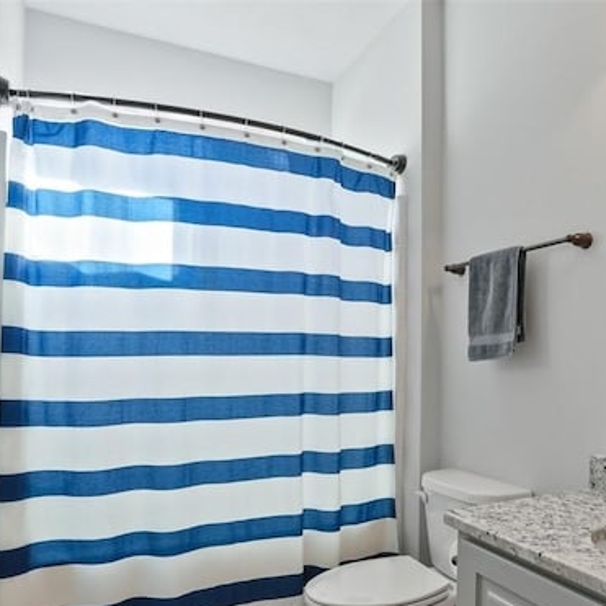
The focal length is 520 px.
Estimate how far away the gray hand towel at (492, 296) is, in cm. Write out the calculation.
Opposite edges: (496, 250), (496, 359)
True size ≈ 36.8 cm
Size in pixels = 359 - 250 = 109 px
Distance = focal length · true size / size in pixels = 520 · 36.8 / 109 = 175.6 cm
